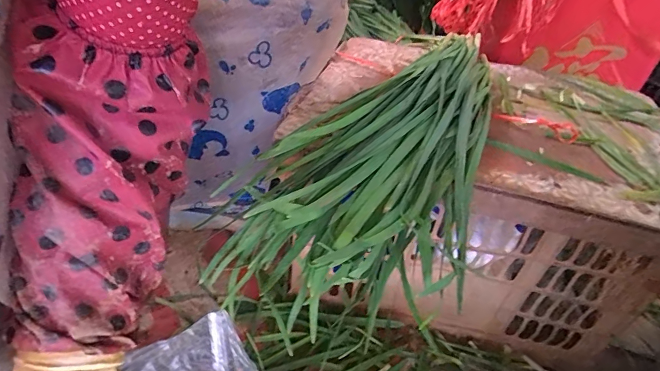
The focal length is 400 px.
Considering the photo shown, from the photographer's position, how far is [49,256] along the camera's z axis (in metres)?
0.263

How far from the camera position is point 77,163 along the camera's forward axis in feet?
0.841

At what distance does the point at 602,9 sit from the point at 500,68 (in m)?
0.164

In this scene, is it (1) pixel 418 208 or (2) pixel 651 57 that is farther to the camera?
(2) pixel 651 57

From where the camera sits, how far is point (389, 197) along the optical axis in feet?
0.984

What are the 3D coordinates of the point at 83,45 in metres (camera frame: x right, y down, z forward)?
(-0.141, -0.080, 0.227)

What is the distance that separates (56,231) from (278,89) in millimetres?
233

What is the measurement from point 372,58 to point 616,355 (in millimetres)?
524

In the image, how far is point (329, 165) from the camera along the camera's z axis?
13.62 inches

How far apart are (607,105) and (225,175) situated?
48.9cm

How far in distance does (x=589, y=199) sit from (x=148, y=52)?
0.367 meters

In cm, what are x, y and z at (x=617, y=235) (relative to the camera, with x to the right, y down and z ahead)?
(24.6, 4.3, 33.9)

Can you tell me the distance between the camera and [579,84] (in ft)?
1.752

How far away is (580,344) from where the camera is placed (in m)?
0.503

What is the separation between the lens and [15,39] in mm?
215

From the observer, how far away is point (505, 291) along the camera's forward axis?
47.6 centimetres

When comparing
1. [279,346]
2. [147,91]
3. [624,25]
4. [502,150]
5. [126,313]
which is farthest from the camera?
[624,25]

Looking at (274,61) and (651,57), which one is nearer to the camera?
(274,61)

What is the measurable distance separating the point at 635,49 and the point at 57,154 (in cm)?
71.8

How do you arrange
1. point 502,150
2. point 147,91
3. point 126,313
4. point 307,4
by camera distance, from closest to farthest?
1. point 147,91
2. point 126,313
3. point 307,4
4. point 502,150

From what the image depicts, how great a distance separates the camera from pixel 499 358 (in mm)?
510

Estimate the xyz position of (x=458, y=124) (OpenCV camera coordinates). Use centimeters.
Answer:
(12.2, -5.8, 37.7)

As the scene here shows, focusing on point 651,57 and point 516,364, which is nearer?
point 516,364
